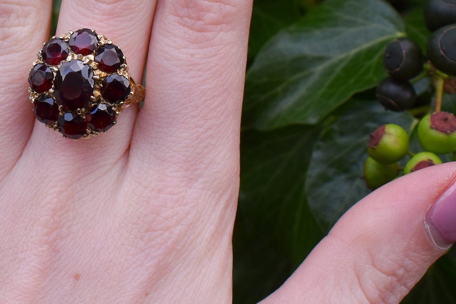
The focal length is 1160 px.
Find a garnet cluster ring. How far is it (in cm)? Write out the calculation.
Location: (81, 83)
Edge pixels: (28, 78), (144, 90)
Size in pixels = √((144 − 28)² + (90 − 78)²) = 117 px
True size ≈ 2.1 cm
Distance = focal length × true size ÷ size in pixels = 1160 × 2.1 ÷ 117 = 20.8 cm
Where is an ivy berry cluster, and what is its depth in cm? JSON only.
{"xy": [442, 75], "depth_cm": 21.5}
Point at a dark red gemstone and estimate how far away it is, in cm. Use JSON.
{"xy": [74, 84], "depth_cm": 20.7}
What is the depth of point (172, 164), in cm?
21.3
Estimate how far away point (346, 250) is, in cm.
20.4
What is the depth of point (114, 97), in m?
0.208
